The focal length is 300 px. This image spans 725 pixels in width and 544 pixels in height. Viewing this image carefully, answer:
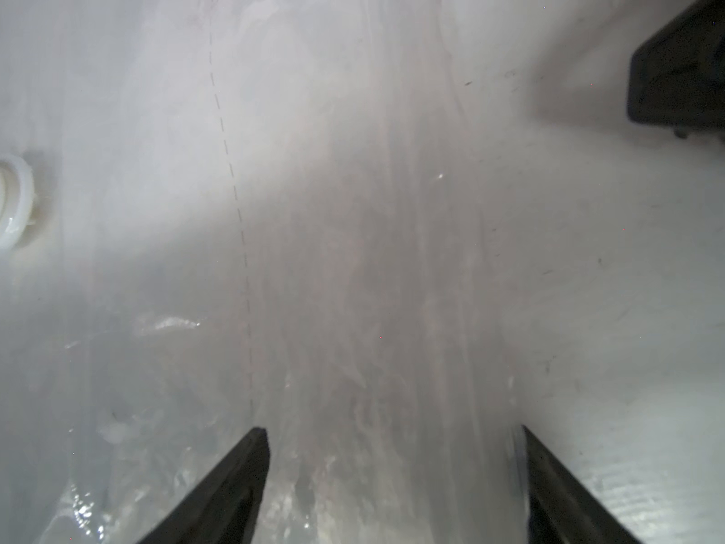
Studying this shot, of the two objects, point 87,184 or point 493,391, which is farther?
point 87,184

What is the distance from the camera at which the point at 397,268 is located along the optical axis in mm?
111

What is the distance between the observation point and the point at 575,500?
0.209 feet

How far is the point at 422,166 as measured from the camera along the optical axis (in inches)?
4.40

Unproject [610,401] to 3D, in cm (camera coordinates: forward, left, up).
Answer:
(8.6, -7.4, -3.6)

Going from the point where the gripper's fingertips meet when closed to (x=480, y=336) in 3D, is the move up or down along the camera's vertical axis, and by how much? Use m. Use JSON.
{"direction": "up", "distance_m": 0.029}

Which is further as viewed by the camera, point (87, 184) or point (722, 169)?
point (87, 184)

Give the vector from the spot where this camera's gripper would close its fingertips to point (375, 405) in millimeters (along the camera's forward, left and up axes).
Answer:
(13, 2, 5)

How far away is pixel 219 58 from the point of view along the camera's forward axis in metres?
0.149

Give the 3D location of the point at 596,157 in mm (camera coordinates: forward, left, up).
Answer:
(92, -75, 34)

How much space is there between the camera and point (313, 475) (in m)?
0.113

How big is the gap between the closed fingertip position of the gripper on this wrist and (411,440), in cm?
1.3

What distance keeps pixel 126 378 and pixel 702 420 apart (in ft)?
0.691

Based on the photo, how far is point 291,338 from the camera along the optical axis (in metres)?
0.122

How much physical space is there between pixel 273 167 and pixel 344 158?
3.2 cm

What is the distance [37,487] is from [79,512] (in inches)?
1.13

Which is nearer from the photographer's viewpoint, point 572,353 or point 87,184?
point 572,353

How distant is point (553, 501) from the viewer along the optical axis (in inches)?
2.67

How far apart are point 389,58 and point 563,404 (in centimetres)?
13.2

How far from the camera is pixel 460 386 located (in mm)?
100

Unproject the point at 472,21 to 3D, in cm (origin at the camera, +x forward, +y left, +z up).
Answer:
(11.1, -4.2, 8.9)

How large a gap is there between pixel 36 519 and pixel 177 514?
0.151 meters

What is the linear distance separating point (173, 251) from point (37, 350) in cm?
9.2

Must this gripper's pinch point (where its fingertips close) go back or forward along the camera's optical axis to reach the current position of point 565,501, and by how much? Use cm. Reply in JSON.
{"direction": "back", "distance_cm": 3.2}

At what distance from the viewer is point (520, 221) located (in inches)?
3.88
